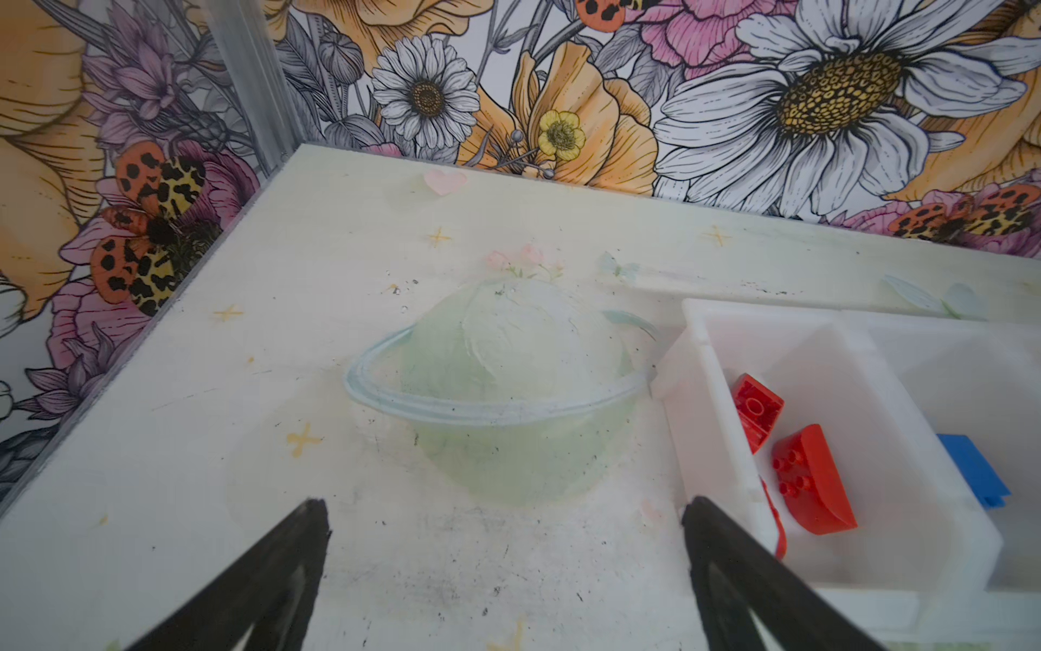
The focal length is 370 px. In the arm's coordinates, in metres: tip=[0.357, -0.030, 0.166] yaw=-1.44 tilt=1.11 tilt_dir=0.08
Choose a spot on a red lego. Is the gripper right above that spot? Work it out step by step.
Red lego: at (811, 489)
Where the gripper would land: (487, 570)
Offset right in the image ≈ 0.210 m
Offset up in the image ≈ 0.040 m
Image right, in the arm's axes = (cos(yaw), sin(yaw)) = (cos(-1.44), sin(-1.44)) = (0.130, -0.991)
Image up, in the arm's axes = (-sin(yaw), cos(yaw)) = (0.991, 0.130)
Move = offset right × image right + offset up × image up = 0.210 × (0.130, -0.991) + 0.040 × (0.991, 0.130) = (0.067, -0.203) m
Target = tip + move = (0.357, -0.030) + (0.067, -0.203) = (0.424, -0.233) m
Length of the move = √(0.067² + (-0.203)²) = 0.214 m
Lined up (within 0.02 m)? 0.214 ≥ 0.02, so no
